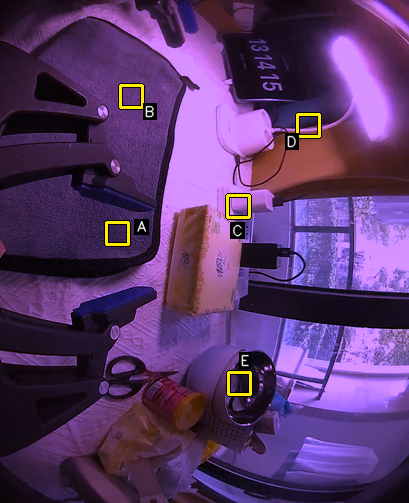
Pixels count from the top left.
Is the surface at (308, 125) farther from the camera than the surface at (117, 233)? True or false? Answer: true
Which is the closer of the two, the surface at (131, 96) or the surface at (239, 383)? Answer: The surface at (131, 96) is closest.
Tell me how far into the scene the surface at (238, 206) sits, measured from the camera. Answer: The depth is 289 millimeters.
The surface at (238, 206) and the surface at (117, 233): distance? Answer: approx 188 millimeters
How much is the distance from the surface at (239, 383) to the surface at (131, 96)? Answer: My estimate is 391 millimeters.
